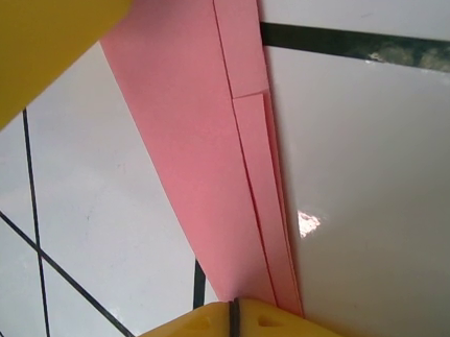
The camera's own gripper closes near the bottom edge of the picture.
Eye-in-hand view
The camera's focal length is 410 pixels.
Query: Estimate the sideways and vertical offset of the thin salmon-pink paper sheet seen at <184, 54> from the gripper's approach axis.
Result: Left 1.1 cm, then up 5.6 cm.
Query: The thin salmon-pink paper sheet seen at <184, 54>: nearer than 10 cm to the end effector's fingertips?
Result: Yep.
